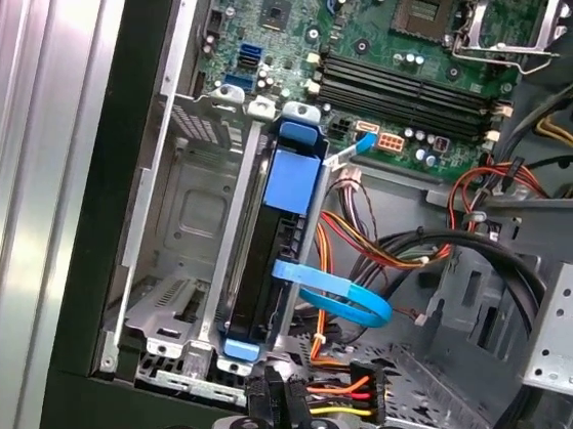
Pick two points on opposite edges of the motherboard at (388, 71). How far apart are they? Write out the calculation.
Real size ≈ 23.9 cm
Opposite edges: (208, 21), (506, 104)
Apparent size = √((506 − 208)² + (104 − 21)²) = 309 px
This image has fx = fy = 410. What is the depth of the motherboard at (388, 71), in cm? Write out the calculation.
Depth = focal length × real size / apparent size = 410 × 23.9 / 309 = 31.7 cm
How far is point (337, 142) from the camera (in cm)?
32.4
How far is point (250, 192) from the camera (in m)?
0.20
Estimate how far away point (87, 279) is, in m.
0.18
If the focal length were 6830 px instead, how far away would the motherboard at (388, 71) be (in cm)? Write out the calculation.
Depth = focal length × real size / apparent size = 6830 × 23.9 / 309 = 528.3 cm
